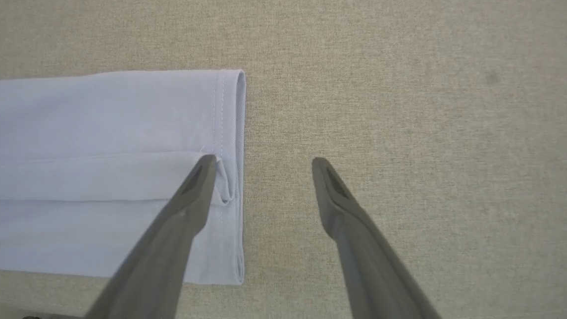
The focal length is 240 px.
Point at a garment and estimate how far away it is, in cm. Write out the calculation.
Position in the image: (70, 152)
Edge pixels: (91, 75), (91, 275)
Size in the image = 275 - 75 = 200 px
Physical size ≈ 15.3 cm
Depth = focal length × physical size / size in the image = 240 × 15.3 / 200 = 18.4 cm
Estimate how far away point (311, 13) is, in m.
0.195
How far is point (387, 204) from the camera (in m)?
0.169
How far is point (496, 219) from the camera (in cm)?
16.1
